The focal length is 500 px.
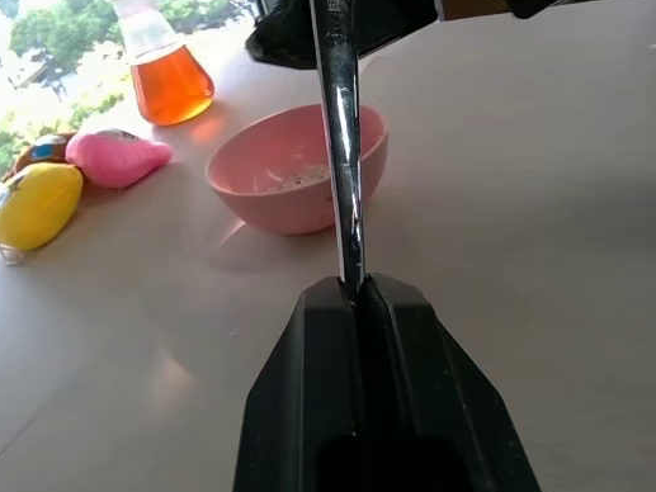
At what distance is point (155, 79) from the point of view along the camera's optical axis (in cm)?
60.9

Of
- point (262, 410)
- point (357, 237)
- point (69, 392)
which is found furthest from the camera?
point (69, 392)

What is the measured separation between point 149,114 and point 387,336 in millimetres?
639

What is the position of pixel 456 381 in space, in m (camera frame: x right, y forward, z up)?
(0.017, 0.066, -0.017)

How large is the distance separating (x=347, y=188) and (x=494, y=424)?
4.8 centimetres

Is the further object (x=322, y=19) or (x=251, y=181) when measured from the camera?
(x=251, y=181)

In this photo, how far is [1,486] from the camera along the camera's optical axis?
0.869 ft

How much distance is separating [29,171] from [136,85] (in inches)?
7.59

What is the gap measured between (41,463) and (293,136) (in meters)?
0.286

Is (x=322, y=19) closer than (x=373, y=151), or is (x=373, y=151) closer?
(x=322, y=19)

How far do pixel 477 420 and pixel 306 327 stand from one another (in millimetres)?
25

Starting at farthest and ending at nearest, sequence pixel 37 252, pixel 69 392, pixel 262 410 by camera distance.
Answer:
pixel 37 252
pixel 69 392
pixel 262 410

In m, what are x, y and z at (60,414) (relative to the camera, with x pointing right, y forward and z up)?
(-0.161, 0.296, -0.102)

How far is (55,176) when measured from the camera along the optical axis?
0.484m

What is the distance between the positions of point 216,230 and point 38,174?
211 millimetres

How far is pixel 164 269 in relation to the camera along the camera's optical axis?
1.266 ft

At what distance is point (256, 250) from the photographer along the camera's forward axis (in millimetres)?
366

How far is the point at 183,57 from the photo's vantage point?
0.615 m

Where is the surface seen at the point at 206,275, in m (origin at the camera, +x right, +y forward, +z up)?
(-0.086, 0.361, -0.021)

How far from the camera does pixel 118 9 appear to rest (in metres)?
0.556

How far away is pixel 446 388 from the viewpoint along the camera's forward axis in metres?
0.064

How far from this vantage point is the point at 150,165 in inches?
21.24

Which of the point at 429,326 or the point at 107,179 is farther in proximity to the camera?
the point at 107,179
